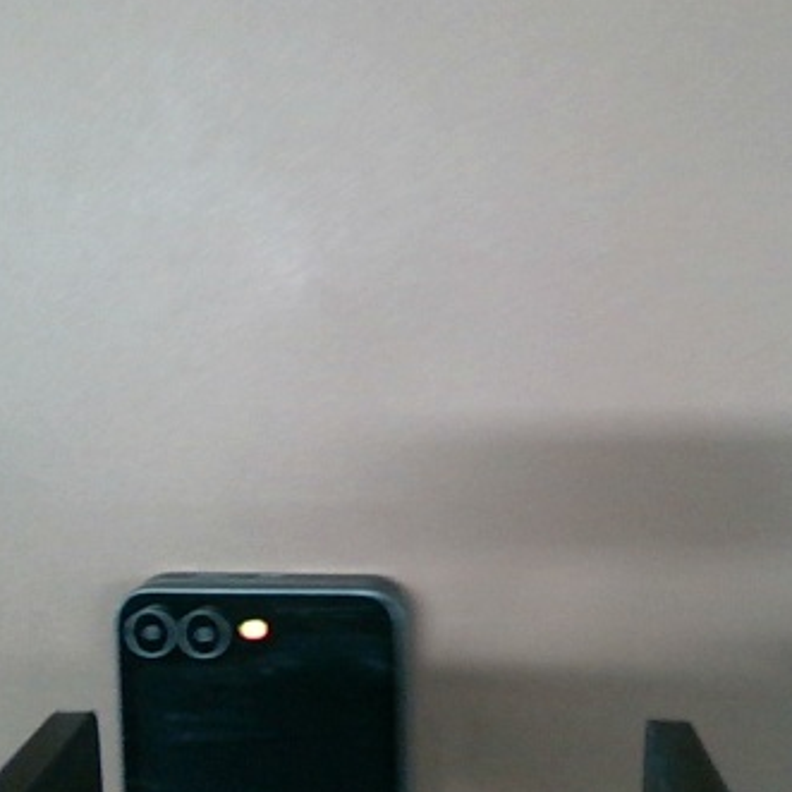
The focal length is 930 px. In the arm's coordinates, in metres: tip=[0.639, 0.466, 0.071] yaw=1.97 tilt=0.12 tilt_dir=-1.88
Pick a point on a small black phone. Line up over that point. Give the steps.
Small black phone: pixel (262, 678)
Going straight down, the gripper lands at: (422, 626)
Gap right in the picture: about -0.038 m
Gap up in the picture: about -0.008 m
Picture right, in the arm's axes = (cos(yaw), sin(yaw)) = (cos(1.97), sin(1.97)) = (-0.389, 0.921)
Picture up, in the arm's axes = (-sin(yaw), cos(yaw)) = (-0.921, -0.389)
Move = gap right * picture right + gap up * picture up = -0.038 * (-0.389, 0.921) + (-0.008) * (-0.921, -0.389) = (0.022, -0.032) m
Target = tip + move = (0.639, 0.466) + (0.022, -0.032) = (0.661, 0.434) m
Distance to move = sqrt(0.022^2 + (-0.032)^2) = 0.039 m
Lined up already (within 0.02 m)? 0.039 >= 0.02, so no
